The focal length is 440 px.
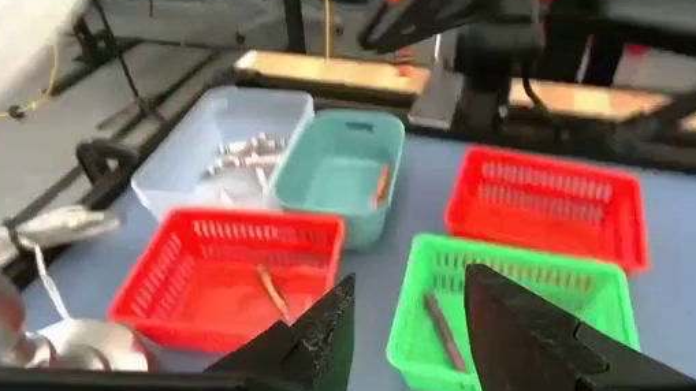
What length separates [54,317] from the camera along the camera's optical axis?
0.371 metres

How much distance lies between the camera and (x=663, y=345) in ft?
1.056

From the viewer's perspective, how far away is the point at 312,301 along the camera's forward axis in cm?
36.8

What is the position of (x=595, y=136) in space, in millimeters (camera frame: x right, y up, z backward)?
(270, 65, -477)

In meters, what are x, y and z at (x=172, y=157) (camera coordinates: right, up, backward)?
(-0.177, 0.038, -0.453)

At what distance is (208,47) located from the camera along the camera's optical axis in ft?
8.834

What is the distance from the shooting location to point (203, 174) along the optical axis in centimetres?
50.0

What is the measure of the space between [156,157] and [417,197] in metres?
0.259

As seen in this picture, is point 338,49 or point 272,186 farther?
point 338,49

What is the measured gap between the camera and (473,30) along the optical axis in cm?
43.9

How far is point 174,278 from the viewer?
0.374m

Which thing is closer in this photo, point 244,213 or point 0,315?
point 0,315

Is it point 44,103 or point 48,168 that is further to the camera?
point 44,103

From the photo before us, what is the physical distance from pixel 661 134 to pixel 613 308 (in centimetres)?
29.2

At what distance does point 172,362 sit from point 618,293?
0.328 m

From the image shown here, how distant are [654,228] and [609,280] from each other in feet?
0.461

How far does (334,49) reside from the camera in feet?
8.402

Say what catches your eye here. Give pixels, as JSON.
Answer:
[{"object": "green basket", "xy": [535, 279]}]
